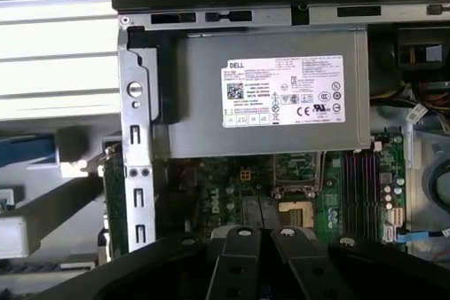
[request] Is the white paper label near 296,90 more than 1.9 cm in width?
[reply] Yep.
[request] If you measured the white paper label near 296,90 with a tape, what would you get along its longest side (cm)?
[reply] About 7.7 cm, I think.
